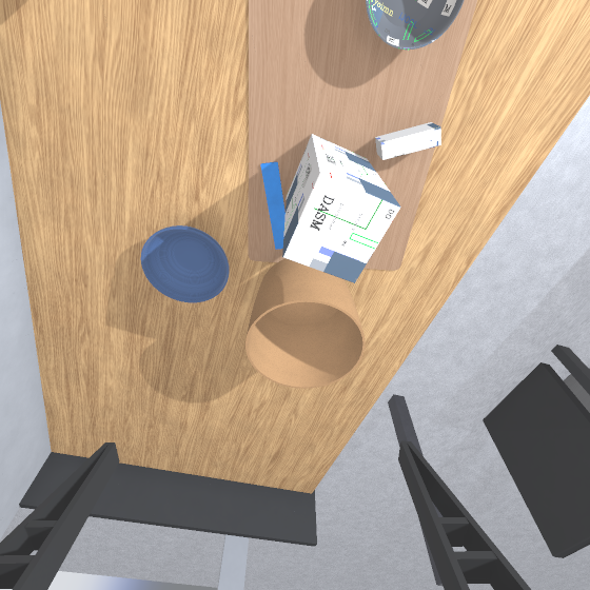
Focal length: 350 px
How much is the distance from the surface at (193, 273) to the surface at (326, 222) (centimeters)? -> 38.7 cm
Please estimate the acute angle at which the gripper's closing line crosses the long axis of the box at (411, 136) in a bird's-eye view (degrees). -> 15 deg
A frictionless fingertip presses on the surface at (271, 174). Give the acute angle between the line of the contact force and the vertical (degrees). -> 0 deg
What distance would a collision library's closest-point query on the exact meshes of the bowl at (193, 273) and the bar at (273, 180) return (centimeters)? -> 9.3 cm
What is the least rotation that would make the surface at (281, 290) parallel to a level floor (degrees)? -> 88 deg
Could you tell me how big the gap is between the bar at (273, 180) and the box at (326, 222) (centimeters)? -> 0.6 cm
